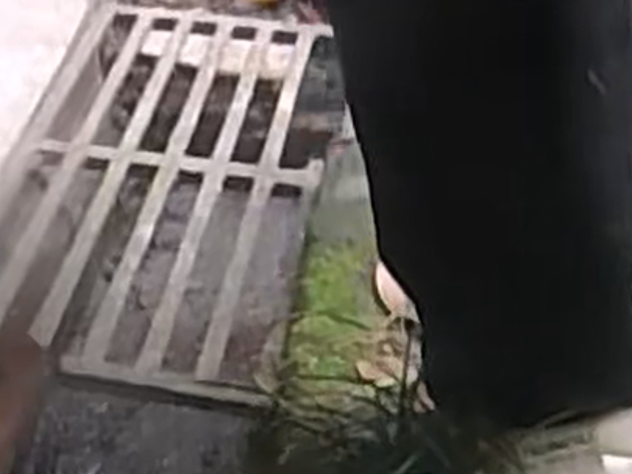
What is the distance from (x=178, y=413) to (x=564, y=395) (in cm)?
57.2

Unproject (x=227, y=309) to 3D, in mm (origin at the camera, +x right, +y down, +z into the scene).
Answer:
(-62, 50, 797)

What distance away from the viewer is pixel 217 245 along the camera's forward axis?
85.2cm

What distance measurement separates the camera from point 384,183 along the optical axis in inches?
18.61

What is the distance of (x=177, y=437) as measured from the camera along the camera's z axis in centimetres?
95.7

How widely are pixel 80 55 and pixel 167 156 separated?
0.660ft

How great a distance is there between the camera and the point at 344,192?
814 mm

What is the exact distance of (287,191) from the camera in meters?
0.921

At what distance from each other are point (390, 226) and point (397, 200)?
0.016 meters

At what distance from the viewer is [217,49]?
1.097 m

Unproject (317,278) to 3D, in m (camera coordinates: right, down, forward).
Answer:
(0.000, 0.027, 0.752)

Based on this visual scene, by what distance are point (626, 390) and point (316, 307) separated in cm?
28.8

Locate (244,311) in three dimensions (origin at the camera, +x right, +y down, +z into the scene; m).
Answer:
(-0.051, 0.052, 0.808)

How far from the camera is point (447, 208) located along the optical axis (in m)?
0.451

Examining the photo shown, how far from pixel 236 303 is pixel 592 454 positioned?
0.348 meters

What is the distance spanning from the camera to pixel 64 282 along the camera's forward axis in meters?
0.824

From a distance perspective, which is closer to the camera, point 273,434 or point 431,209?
point 431,209

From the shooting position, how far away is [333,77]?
45.80 inches

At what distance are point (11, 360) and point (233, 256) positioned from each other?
42.3cm
